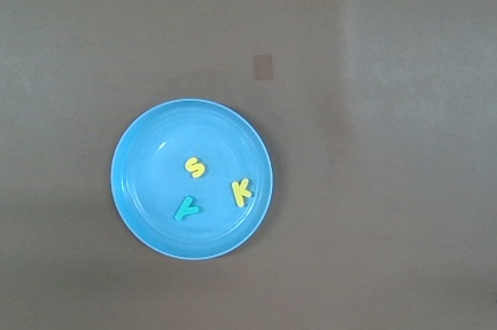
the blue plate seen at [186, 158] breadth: 20 centimetres
